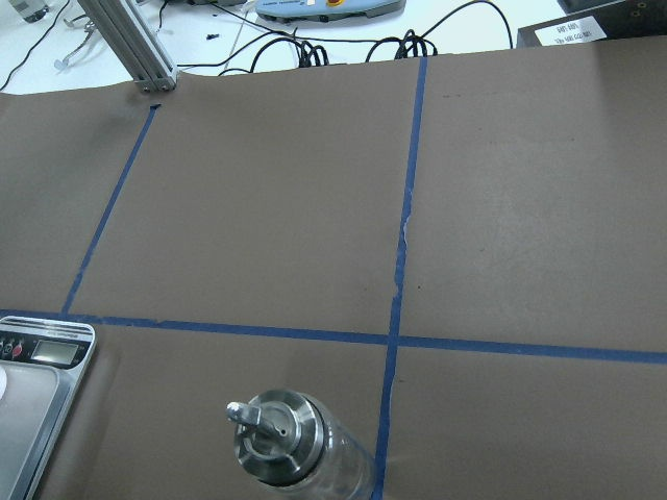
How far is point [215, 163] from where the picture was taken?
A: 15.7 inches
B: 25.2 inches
B: 25.2 inches
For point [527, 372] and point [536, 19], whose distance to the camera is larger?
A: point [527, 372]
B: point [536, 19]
B: point [536, 19]
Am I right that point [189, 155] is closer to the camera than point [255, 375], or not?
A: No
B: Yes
A: No
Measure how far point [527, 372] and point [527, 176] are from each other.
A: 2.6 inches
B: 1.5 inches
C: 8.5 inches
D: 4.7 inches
C: 8.5 inches
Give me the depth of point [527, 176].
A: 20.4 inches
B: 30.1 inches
A: 20.4 inches
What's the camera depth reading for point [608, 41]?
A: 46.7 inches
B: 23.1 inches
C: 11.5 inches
B: 23.1 inches
